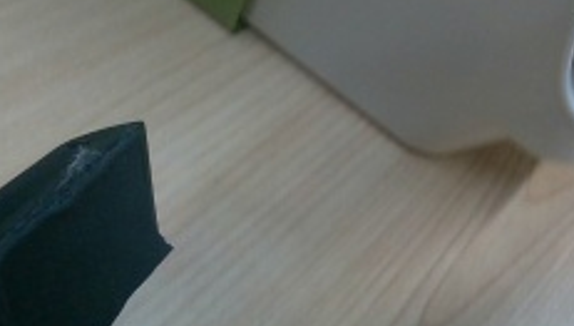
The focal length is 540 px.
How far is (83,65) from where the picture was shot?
0.694 feet

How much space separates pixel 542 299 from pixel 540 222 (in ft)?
0.085

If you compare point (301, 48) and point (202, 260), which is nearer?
point (202, 260)

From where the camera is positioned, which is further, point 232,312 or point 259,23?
point 259,23

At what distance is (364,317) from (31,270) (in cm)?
10.7

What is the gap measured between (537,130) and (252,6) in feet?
0.381

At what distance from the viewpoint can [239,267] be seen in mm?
166

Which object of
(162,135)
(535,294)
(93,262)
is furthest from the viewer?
(162,135)

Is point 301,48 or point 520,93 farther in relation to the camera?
point 301,48

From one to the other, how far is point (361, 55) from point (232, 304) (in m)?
0.084

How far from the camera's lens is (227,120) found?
19.5cm

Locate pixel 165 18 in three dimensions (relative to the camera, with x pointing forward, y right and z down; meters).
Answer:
(0.224, -0.049, -0.059)

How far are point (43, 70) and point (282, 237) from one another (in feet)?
0.368

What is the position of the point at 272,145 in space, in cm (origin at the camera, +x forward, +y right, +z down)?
(18.9, -0.4, -0.6)

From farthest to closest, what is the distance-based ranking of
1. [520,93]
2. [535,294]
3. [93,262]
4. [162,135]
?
[162,135], [535,294], [520,93], [93,262]

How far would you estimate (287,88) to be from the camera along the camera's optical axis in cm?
20.2

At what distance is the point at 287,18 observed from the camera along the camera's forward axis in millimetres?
188

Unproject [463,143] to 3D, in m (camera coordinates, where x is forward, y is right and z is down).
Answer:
(0.156, 0.053, -0.006)

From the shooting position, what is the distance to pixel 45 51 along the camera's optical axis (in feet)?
0.710

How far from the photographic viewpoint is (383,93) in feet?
0.564

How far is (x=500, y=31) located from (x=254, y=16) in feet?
0.355

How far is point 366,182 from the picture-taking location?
17.9 cm

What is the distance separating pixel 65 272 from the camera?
7.2 centimetres
